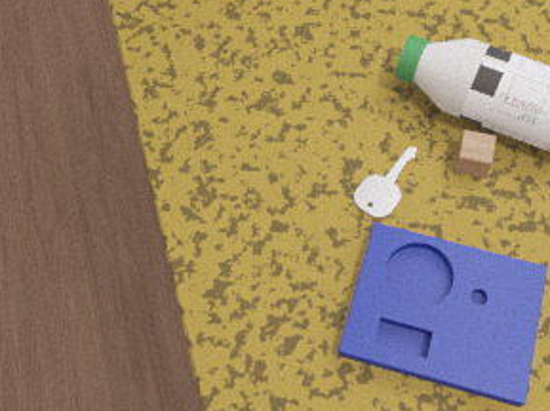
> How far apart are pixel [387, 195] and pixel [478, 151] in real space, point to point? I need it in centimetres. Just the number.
6.4
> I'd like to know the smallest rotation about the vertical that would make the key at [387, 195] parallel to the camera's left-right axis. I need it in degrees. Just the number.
52
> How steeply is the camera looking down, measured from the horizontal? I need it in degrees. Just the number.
64
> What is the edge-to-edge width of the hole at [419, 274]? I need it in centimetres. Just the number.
4.1
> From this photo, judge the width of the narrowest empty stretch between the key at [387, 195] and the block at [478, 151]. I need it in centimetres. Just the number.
2.7
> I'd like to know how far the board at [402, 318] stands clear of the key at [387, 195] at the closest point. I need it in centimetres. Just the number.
0.8
